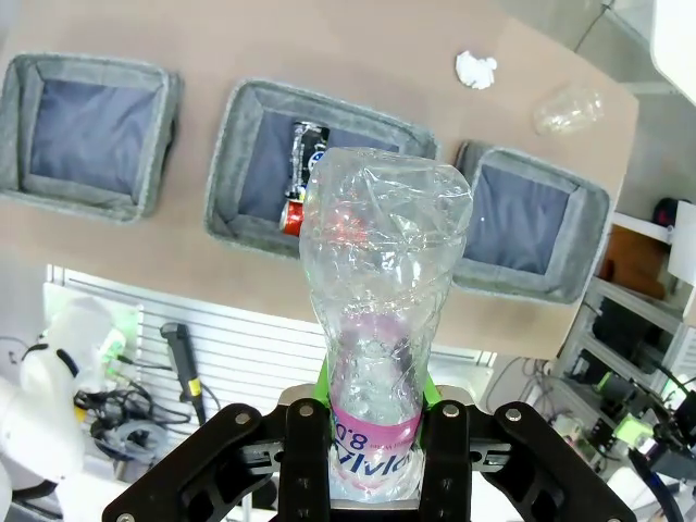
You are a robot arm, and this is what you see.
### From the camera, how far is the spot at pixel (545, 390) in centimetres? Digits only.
191.5

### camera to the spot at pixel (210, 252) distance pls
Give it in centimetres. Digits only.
58.2

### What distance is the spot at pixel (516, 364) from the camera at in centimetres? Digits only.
185.3

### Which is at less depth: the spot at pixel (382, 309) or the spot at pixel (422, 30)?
spot at pixel (382, 309)

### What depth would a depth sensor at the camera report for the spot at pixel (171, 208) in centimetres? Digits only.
55.1

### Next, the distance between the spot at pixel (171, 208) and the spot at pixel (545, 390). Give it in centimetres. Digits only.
205.7

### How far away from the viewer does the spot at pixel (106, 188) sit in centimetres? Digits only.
51.7

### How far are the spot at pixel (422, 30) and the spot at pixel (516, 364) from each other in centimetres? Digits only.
174.1

